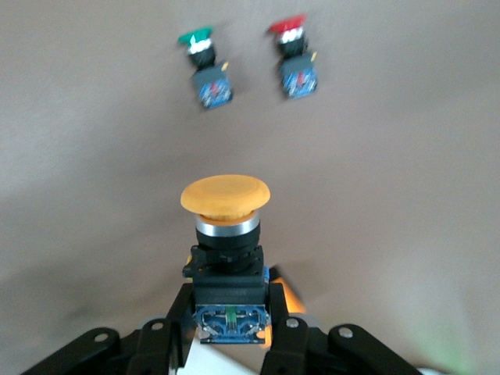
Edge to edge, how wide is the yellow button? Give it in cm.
3.8 cm.
